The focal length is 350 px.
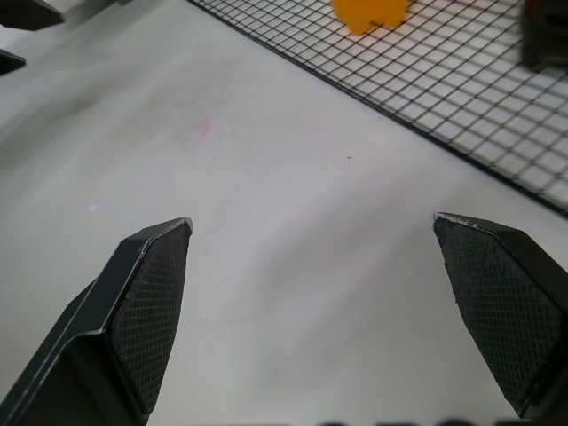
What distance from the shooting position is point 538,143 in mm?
179

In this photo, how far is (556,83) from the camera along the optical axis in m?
0.195

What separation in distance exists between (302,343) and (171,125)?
0.642ft

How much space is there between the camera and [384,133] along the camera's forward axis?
0.688 feet

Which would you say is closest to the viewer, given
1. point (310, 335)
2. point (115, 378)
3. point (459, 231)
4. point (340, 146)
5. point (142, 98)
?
point (115, 378)

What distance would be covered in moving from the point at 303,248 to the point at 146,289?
11.3 cm

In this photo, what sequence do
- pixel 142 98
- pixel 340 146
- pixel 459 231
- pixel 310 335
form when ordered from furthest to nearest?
pixel 142 98 > pixel 340 146 > pixel 310 335 > pixel 459 231

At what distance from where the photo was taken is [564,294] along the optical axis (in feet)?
0.197

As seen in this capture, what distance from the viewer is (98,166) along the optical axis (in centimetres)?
26.4

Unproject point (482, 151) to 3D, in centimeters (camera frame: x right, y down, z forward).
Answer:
(10.9, -3.3, 18.5)

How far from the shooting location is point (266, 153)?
0.739 feet

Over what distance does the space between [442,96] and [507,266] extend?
0.176 meters

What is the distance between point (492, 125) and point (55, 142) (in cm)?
32.6

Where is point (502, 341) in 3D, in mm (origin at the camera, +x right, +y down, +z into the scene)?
(46, 27, 72)

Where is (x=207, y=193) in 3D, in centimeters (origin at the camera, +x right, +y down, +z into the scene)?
(-4.5, -1.2, 21.9)

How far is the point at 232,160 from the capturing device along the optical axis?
0.758 ft

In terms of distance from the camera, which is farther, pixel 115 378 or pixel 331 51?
pixel 331 51

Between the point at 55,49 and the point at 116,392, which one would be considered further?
the point at 55,49

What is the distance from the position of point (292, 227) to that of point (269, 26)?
0.719 ft

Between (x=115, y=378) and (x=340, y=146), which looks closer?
(x=115, y=378)

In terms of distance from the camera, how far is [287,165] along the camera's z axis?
21.5 cm

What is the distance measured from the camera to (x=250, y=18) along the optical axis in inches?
13.01
